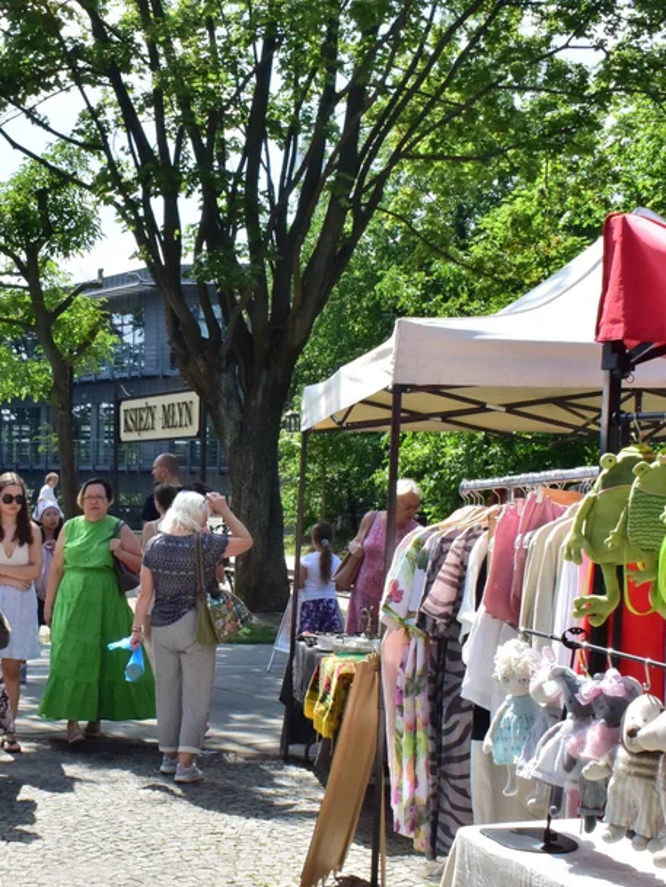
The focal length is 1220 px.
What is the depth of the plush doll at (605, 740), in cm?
288.5
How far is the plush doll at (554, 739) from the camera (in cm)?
312.3
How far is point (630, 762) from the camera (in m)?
2.756
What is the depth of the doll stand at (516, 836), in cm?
317.8
